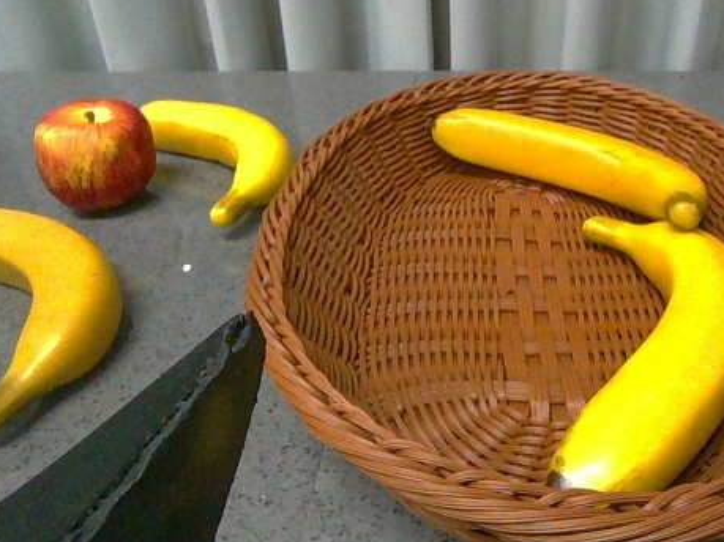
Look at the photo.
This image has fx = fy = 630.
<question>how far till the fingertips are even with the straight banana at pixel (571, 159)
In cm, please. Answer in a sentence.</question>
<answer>The gripper's remaining advance to be level with the straight banana at pixel (571, 159) is 26.5 cm.</answer>
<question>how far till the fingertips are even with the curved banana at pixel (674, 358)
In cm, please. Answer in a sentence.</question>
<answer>The gripper's remaining advance to be level with the curved banana at pixel (674, 358) is 10.0 cm.</answer>
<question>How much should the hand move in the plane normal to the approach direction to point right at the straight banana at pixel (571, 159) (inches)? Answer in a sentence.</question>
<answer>Aligning the claw with the straight banana at pixel (571, 159) in the gripper's own frame takes 2.6 in to the right and 4.3 in down.</answer>
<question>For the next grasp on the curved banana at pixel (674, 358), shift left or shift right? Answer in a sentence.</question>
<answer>With the gripper as reference, the curved banana at pixel (674, 358) sits to the right.</answer>
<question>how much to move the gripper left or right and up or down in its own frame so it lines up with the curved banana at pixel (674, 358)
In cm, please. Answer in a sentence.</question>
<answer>To center the curved banana at pixel (674, 358) on the tool axis, the gripper moves 7.9 cm to the right and 10.9 cm down.</answer>
